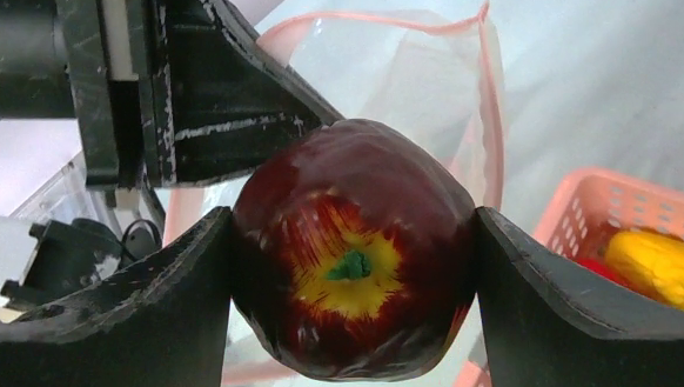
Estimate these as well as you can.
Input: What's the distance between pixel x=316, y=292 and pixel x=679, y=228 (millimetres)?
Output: approx. 291 millimeters
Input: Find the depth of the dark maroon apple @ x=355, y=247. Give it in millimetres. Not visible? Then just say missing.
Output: approx. 108 millimeters
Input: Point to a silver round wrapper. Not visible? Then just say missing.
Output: missing
